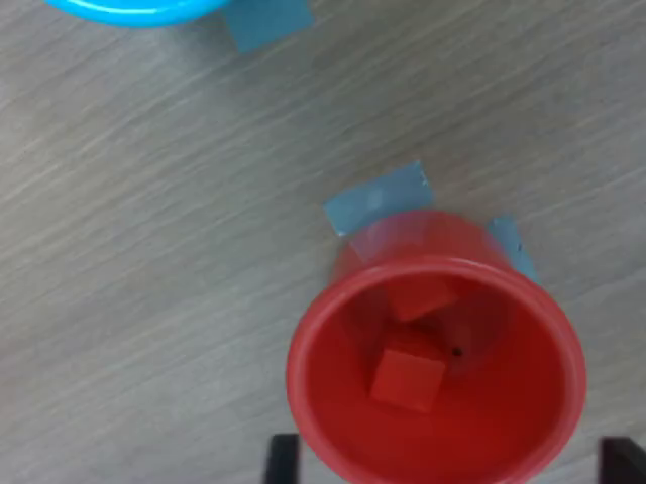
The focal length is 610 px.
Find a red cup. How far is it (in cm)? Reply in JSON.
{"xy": [436, 367], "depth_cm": 24.3}
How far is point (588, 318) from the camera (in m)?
0.27
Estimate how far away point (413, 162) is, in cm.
24.9
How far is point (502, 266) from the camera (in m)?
0.19
